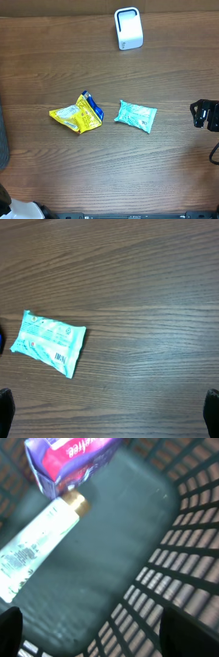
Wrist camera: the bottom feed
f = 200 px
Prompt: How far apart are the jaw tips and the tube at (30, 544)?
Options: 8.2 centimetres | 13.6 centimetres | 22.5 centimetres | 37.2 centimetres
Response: 22.5 centimetres

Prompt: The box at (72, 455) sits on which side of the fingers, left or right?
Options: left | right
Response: left

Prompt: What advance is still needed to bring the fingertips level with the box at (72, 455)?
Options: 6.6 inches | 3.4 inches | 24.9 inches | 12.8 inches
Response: 6.6 inches

